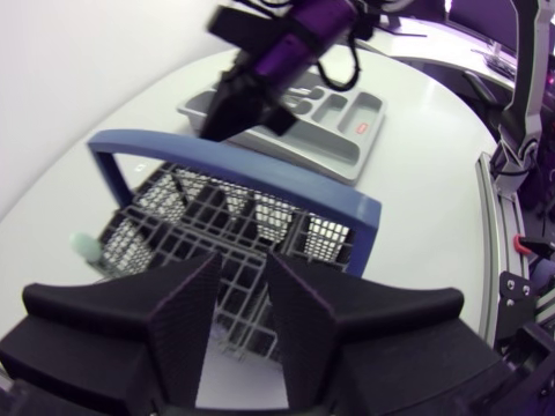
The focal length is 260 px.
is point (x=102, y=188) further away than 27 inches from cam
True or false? False
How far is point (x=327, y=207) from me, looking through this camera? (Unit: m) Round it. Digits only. 0.11
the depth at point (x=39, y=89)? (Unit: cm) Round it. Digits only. 35
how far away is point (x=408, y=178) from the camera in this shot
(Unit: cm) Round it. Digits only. 41
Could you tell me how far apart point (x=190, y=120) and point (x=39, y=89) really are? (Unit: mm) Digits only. 378
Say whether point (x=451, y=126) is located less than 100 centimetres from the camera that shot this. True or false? True
